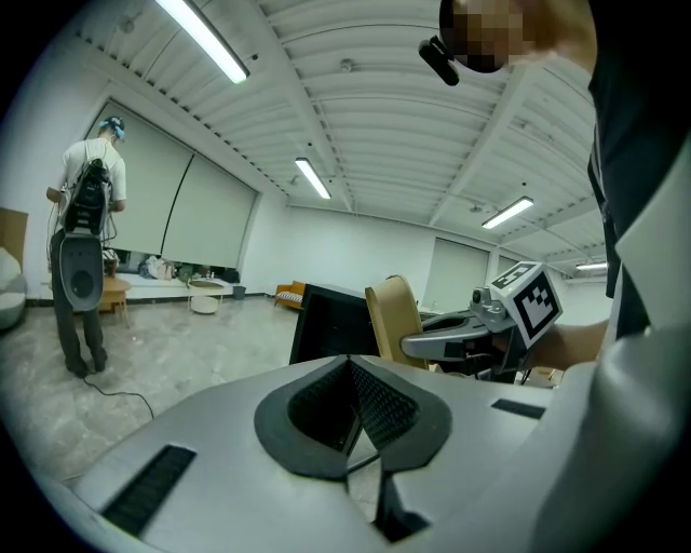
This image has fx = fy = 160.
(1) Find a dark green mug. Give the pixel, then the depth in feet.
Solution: I don't see the dark green mug anywhere in the frame.
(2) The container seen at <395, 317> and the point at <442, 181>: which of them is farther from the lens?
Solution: the point at <442, 181>
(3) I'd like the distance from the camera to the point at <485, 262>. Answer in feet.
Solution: approx. 11.4 ft
